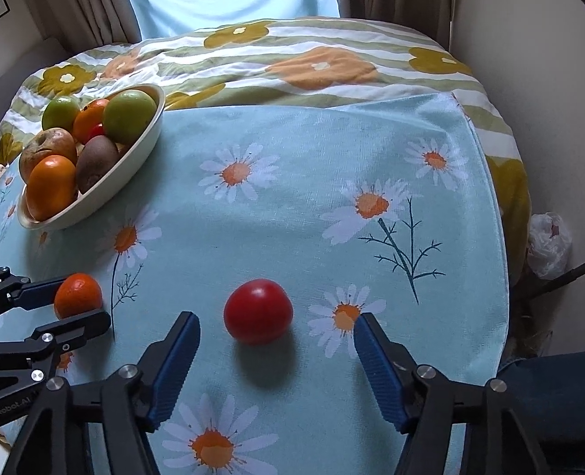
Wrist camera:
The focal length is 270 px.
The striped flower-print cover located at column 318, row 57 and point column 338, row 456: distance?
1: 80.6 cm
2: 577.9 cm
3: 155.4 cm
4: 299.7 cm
1
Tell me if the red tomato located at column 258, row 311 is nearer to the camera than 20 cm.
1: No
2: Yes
2
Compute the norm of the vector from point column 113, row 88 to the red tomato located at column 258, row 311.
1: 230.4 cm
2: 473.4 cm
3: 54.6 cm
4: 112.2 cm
4
